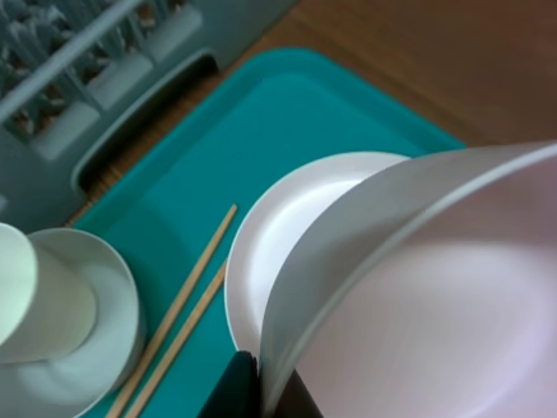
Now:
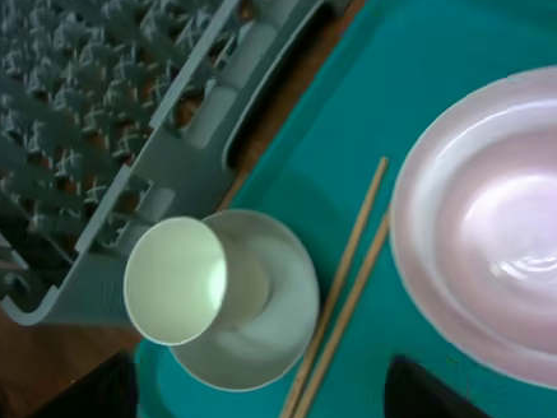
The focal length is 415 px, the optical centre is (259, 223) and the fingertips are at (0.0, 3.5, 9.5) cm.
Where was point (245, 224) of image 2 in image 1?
[82, 249]
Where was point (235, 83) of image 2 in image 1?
[99, 102]
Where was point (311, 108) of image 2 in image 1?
[176, 148]
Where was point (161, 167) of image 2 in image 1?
out of view
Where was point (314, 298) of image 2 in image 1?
[133, 338]
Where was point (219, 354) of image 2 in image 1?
[16, 390]
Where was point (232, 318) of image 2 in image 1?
[41, 347]
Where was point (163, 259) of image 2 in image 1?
out of view
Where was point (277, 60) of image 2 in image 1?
[149, 93]
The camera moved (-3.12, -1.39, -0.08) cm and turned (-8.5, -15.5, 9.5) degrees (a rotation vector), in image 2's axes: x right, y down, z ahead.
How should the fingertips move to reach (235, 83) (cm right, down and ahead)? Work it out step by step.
Same point in image 1: (99, 102)
Lens distortion: small
Without the rotation = (99, 102) rotated by (8.5, 15.5, -9.5) degrees = (191, 62)
Shift in x = 191 - 235 = -44 px
Pixels from centre = 191 - 259 = -68 px
Depth = (focal length × move right - pixels from centre × move ahead) / shift = (415 × (-3.12) - (-68) × (-0.08)) / (-44) = (-1294.8 - 5.44) / (-44) = -1300.24 / (-44) = 29.6 cm
Right of the camera = (x - centre x) × depth / focal length = (235 - 259) × 29.6 / 415 = -1.7 cm
Down from the camera = (y - centre y) × depth / focal length = (83 - 223) × 29.6 / 415 = -10.0 cm
Offset = (right, down, depth) - fingertips = (-1.7, -10.0, 29.6) - (0.0, 3.5, 9.5) = (-1.7, -13.5, 20.1) cm
Between the fingers? no
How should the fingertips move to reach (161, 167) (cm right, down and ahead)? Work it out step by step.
Same point in image 1: out of view, so can't triangulate
Depth ≈ 28.1 cm
Right of the camera = (x - centre x) × depth / focal length = (161 - 259) × 28.1 / 415 = -6.6 cm
Down from the camera = (y - centre y) × depth / focal length = (167 - 223) × 28.1 / 415 = -3.8 cm
Offset = (right, down, depth) - fingertips = (-6.6, -3.8, 28.1) - (0.0, 3.5, 9.5) = (-6.6, -7.3, 18.6) cm
Between the fingers? no
